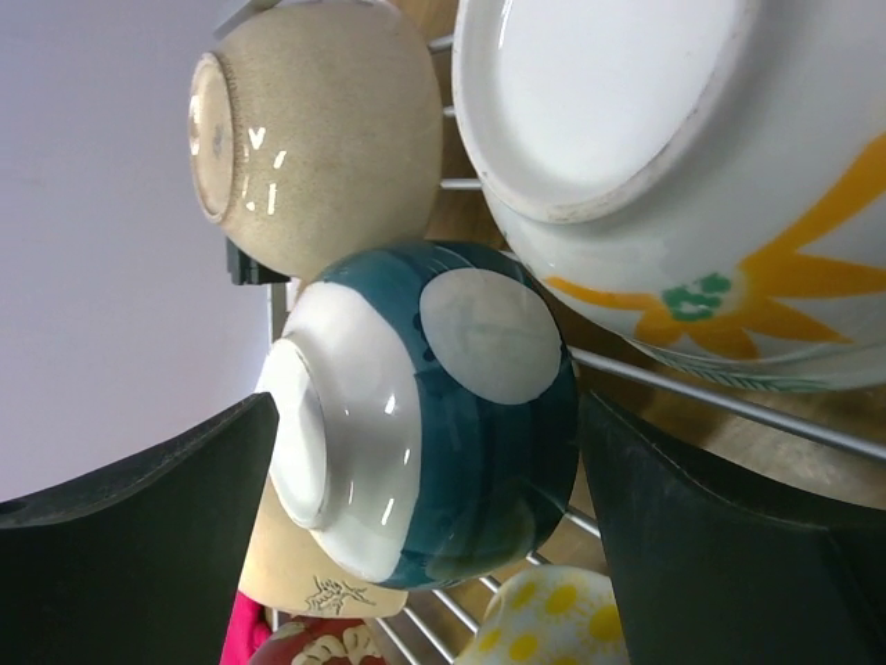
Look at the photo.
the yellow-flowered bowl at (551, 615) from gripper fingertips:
67 mm
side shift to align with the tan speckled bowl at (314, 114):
35 mm left
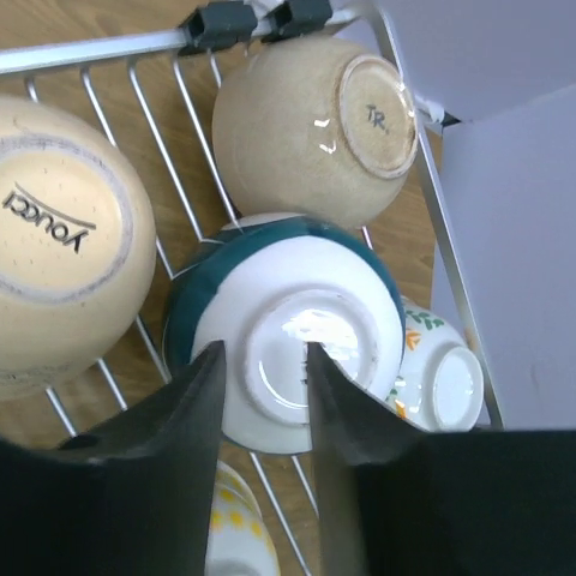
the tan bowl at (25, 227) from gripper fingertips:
78 mm
